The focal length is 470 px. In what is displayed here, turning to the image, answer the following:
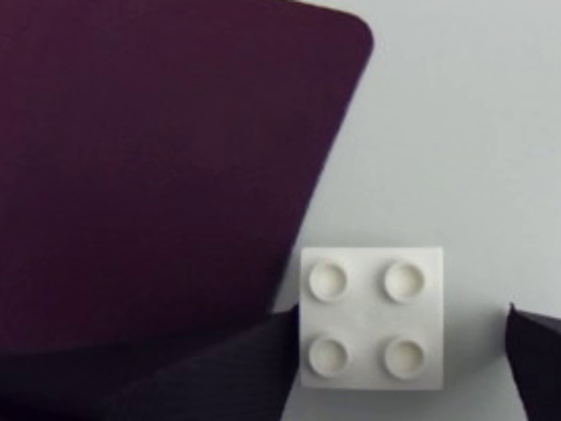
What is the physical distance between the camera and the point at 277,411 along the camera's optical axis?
9.5 cm

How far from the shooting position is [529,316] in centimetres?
8.4

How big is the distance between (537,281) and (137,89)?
13.6 centimetres

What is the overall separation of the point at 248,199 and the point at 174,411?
0.080 m

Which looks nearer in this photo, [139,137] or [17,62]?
[139,137]

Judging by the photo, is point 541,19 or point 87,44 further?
point 87,44

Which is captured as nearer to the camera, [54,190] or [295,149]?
[295,149]

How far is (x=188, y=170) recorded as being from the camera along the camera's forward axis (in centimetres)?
13.8

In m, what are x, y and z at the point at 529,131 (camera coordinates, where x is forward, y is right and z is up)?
(0.113, 0.067, 0.022)

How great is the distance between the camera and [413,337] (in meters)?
0.094

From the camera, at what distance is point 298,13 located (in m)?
0.139

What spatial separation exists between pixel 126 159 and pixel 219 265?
0.155 ft

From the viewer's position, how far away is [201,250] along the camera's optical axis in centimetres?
13.2

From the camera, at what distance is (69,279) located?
5.64 inches

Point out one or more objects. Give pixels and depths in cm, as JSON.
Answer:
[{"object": "maroon mat", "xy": [73, 172], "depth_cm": 15.0}, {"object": "white duplo brick", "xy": [372, 316], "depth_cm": 9.8}]

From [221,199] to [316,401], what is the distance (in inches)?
2.40

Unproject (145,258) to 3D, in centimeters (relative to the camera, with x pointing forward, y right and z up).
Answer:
(13.6, -4.1, -1.4)

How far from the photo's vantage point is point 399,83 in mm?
126
